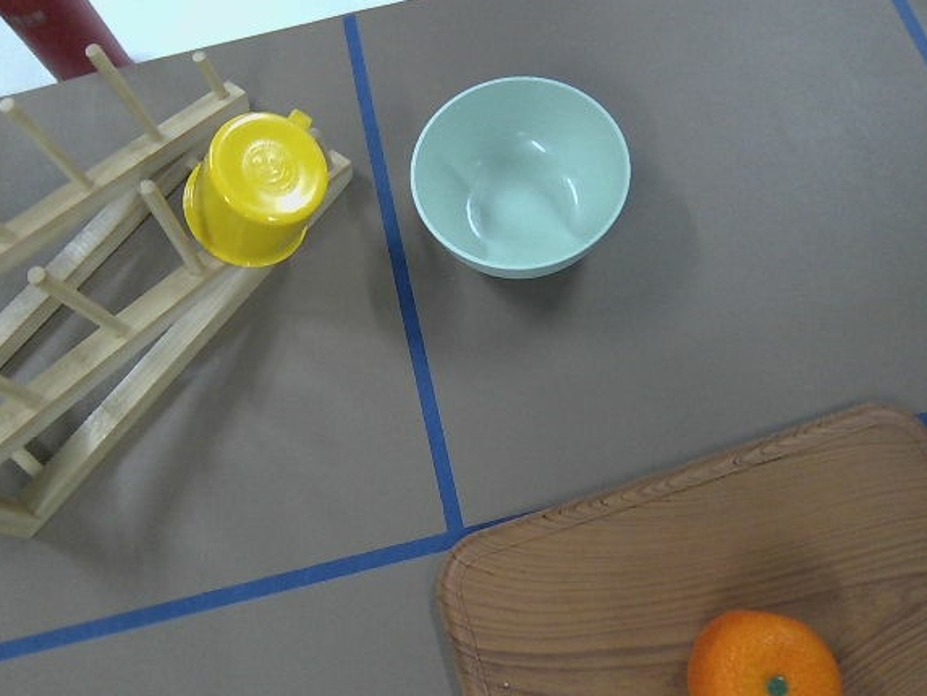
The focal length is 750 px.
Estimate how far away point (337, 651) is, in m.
0.427
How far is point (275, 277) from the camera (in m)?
0.513
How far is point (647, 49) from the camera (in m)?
0.564
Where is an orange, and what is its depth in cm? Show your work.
Pixel: (762, 666)
Edges: (688, 666), (837, 666)
Size in pixels = 837 - 688 = 149 px
Real size ≈ 6.9 cm
Distance = focal length · real size / size in pixels = 750 · 6.9 / 149 = 34.7 cm
